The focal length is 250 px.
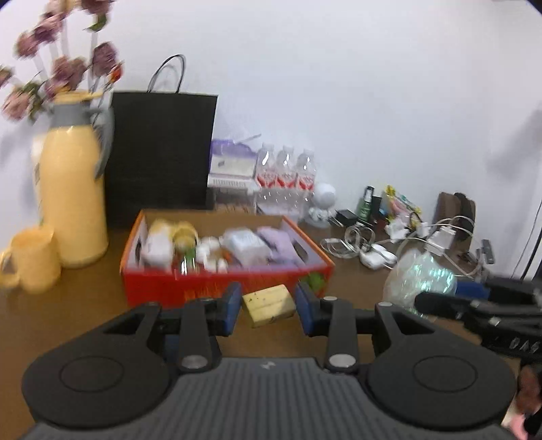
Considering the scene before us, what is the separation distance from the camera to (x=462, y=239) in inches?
38.91

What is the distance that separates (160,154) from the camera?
0.509 m

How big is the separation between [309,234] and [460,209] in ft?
3.202

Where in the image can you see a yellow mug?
(32, 259)

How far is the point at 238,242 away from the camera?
0.482 m

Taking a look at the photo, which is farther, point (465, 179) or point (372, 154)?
point (465, 179)

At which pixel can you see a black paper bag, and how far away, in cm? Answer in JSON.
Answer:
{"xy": [162, 152], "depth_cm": 50.8}

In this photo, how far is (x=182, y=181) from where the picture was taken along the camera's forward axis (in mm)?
546

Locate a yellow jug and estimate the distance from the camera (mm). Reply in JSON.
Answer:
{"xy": [73, 200], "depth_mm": 334}

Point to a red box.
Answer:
[216,288]

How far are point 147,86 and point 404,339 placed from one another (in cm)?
68.8

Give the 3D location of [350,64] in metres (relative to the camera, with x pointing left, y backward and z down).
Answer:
(-0.254, -0.653, -0.514)

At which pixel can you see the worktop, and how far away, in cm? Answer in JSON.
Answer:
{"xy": [84, 298], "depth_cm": 30.3}

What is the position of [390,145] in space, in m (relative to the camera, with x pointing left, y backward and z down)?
(-0.440, -0.821, -0.296)

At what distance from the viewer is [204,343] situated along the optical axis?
0.067 metres

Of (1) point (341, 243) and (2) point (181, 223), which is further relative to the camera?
(1) point (341, 243)

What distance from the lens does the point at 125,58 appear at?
459 mm

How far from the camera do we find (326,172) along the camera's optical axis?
780 mm

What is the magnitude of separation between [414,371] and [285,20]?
795 mm

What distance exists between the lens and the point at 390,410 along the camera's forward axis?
0.132 feet

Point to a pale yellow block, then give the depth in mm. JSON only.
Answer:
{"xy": [268, 305], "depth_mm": 135}

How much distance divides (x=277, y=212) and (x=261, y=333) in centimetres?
35.9

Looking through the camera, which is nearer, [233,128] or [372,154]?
[233,128]
